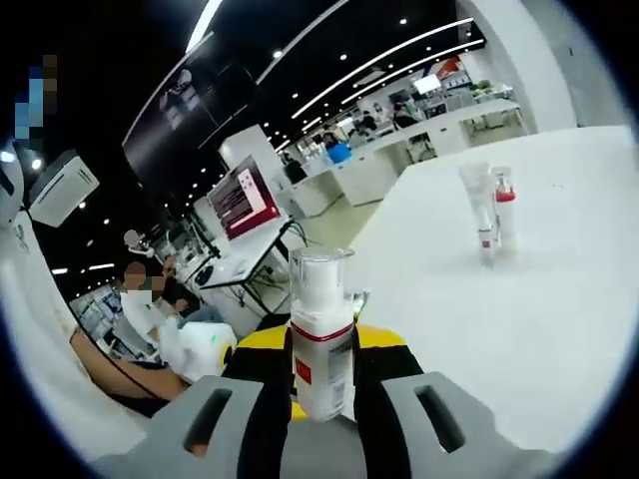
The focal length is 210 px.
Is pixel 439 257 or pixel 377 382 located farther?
pixel 439 257

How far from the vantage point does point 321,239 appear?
2913 millimetres

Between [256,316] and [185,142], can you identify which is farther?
[256,316]

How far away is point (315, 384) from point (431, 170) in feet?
3.602

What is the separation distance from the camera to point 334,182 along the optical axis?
3.970 meters

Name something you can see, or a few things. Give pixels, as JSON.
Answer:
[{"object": "red band", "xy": [319, 339]}]

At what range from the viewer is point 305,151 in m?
5.113

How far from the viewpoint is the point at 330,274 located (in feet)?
0.308

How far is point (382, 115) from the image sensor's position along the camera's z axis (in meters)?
4.523

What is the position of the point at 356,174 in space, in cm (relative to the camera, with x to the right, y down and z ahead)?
(50.7, -88.4, 290.1)

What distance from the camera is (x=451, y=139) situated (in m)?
1.799

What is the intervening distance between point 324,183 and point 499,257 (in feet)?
12.307

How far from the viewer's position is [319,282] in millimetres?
94

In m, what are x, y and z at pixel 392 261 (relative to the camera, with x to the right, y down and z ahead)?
(0.184, 0.067, 0.520)

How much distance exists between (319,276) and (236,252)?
0.647 meters

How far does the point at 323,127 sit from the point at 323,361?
18.422ft

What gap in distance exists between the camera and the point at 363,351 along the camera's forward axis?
78 millimetres

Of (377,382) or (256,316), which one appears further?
(256,316)
